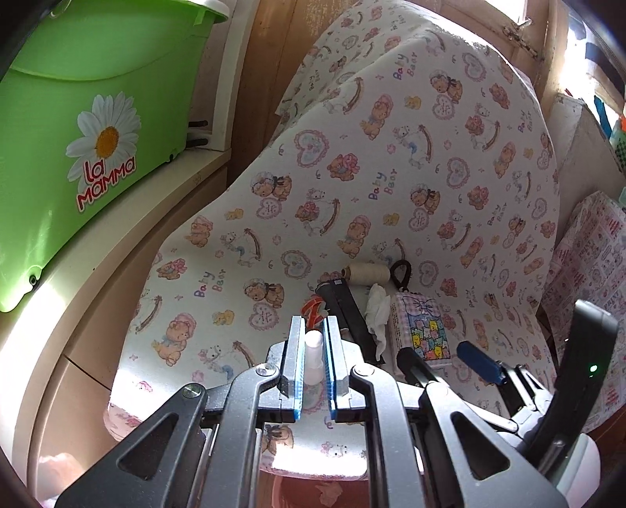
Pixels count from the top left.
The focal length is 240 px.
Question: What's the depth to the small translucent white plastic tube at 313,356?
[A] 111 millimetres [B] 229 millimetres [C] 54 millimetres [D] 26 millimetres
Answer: A

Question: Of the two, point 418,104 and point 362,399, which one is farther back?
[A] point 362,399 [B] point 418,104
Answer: B

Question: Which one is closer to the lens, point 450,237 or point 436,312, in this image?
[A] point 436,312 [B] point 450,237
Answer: A

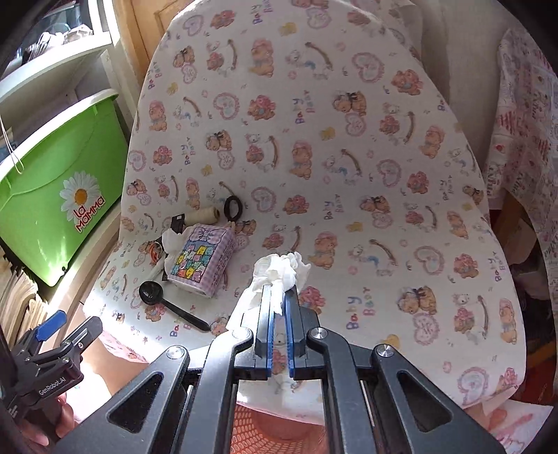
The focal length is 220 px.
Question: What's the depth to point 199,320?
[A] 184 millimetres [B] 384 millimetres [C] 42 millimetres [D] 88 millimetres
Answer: A

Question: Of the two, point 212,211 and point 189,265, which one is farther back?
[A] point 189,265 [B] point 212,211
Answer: B

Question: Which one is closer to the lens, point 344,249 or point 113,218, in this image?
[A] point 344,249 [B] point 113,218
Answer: A

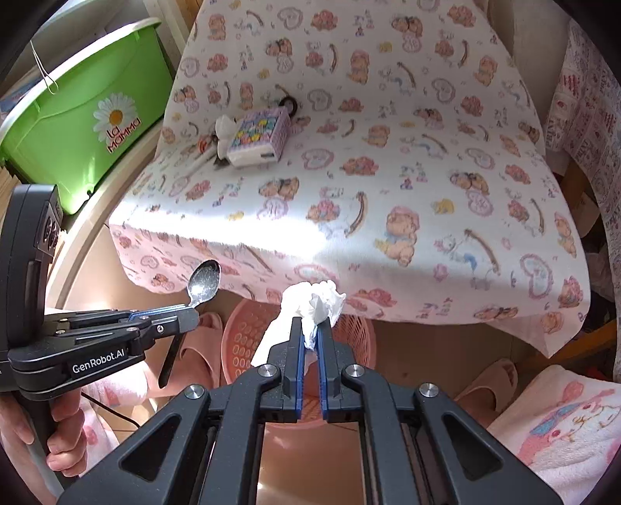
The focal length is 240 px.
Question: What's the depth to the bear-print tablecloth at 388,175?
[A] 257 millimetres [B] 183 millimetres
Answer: B

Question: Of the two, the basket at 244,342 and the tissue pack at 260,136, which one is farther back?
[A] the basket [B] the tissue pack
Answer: A

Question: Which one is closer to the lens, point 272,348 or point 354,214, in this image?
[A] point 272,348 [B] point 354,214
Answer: A

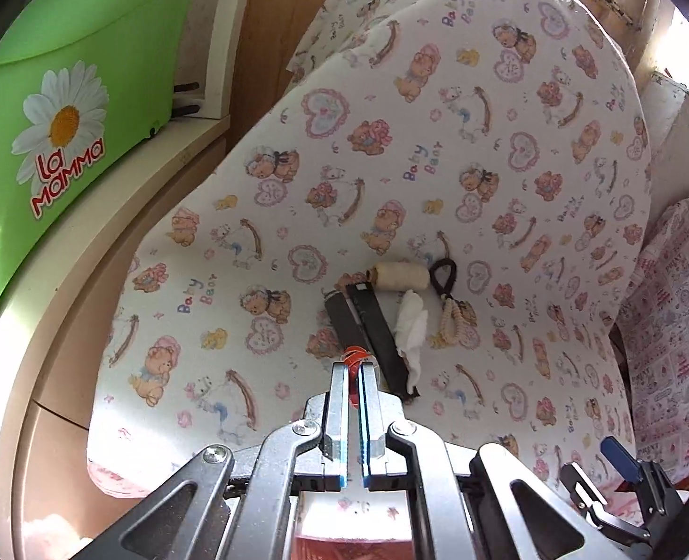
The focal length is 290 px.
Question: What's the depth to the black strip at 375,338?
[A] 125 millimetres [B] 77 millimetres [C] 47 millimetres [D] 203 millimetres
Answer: D

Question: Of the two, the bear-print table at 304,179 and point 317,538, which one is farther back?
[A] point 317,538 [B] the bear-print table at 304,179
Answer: B

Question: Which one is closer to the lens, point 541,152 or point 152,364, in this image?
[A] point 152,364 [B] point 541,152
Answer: A

